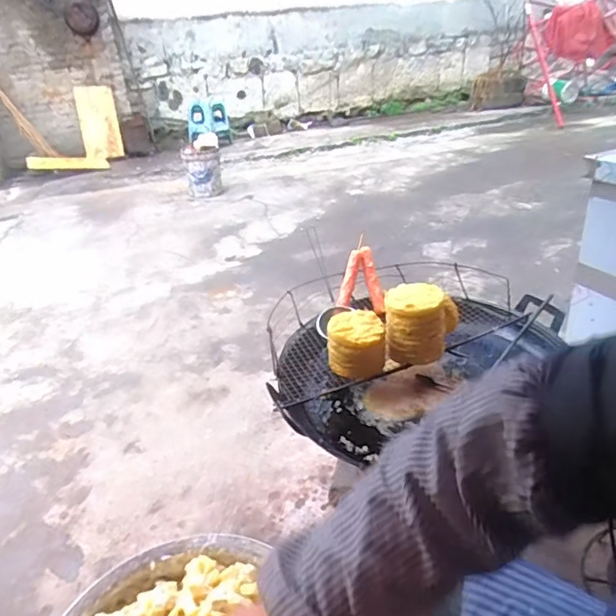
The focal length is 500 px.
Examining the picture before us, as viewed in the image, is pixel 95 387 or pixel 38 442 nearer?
pixel 38 442

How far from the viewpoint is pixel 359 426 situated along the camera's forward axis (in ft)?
2.996

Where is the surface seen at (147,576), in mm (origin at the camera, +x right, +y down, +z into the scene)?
(-180, 301, 565)

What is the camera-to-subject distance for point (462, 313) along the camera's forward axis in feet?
3.755

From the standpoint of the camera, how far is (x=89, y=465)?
1600 mm

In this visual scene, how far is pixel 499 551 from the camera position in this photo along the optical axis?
0.355 meters

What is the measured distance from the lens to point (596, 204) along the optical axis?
1.447 m

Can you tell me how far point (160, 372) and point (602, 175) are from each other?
1.682 m

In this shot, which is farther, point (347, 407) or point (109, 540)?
point (109, 540)

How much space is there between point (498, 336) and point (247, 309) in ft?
5.294

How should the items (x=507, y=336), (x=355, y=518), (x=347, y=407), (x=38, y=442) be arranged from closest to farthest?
(x=355, y=518)
(x=347, y=407)
(x=507, y=336)
(x=38, y=442)

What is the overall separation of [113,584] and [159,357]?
5.472 ft

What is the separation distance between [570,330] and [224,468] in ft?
3.827

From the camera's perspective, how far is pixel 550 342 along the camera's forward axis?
3.440 ft

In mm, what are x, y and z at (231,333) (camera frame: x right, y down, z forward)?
(-354, 119, 2324)

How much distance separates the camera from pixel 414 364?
969mm

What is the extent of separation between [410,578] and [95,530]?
1.275 m

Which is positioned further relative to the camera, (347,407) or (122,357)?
(122,357)

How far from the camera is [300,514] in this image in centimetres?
135.7

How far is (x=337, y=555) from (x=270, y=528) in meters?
1.069

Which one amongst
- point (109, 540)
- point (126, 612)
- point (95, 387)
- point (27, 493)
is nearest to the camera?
point (126, 612)

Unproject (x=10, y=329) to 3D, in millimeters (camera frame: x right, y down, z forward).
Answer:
(-1511, 107, 2561)

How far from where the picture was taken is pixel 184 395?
189.4cm
